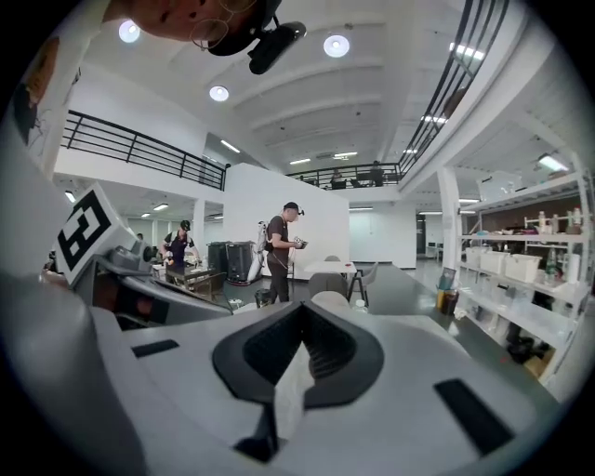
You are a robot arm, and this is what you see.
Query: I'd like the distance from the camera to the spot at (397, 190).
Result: The spot at (397, 190) sits about 387.3 cm away.
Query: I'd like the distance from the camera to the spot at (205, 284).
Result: The spot at (205, 284) sits about 173.4 cm away.
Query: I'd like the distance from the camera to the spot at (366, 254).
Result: The spot at (366, 254) sits about 526.6 cm away.
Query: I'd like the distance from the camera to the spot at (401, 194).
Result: The spot at (401, 194) sits about 377.0 cm away.
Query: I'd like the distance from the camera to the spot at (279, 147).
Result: The spot at (279, 147) sits about 691.0 cm away.
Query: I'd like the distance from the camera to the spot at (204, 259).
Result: The spot at (204, 259) sits about 209.7 cm away.
